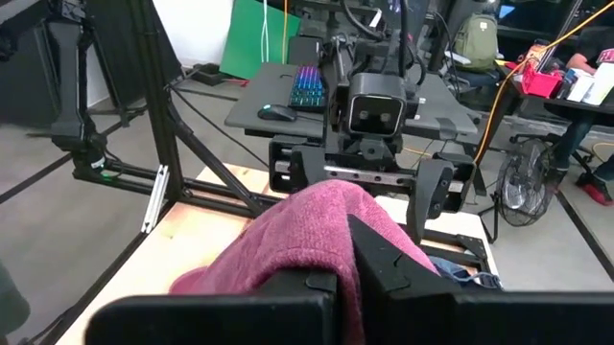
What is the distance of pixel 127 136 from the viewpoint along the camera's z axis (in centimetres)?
261.6

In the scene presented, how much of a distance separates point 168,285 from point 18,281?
1.436 metres

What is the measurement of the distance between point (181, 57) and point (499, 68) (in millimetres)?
3255

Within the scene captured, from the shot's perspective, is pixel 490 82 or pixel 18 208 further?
pixel 490 82

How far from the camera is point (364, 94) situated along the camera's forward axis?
0.262 m

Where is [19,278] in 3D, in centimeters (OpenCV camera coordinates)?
(-139.8, 50.2, 146.2)

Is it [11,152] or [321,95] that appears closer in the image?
[321,95]

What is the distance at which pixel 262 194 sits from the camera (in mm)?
796

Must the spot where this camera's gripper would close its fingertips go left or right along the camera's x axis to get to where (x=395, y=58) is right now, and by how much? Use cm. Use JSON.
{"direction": "right", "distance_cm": 7.5}

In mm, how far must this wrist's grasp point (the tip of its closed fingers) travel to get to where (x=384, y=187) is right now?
191

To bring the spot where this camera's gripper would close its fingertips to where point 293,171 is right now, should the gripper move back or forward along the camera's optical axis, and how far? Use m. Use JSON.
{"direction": "forward", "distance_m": 0.169}

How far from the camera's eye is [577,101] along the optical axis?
1906 mm

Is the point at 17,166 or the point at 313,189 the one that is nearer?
the point at 313,189

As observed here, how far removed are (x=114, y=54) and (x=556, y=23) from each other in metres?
4.128

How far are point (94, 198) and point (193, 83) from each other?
6.239 ft

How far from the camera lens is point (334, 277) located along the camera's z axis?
6.4 cm

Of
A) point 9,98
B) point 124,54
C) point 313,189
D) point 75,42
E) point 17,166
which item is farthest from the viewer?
point 124,54

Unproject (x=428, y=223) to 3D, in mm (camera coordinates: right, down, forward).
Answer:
(291, 128, 781)

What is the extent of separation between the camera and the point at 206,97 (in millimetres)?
3209

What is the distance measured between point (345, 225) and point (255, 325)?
2.23 inches

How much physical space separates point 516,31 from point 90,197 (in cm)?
416.4

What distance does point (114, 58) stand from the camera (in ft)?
8.932

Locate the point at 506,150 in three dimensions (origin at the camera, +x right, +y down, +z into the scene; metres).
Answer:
(1.807, -0.207, 2.883)

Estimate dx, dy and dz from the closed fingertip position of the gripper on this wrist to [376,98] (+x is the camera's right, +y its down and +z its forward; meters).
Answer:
(0.043, -0.082, 0.154)

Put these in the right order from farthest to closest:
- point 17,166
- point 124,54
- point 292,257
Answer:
point 124,54
point 17,166
point 292,257

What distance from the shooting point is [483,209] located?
84.88 inches

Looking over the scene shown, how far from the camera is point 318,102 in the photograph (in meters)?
1.103
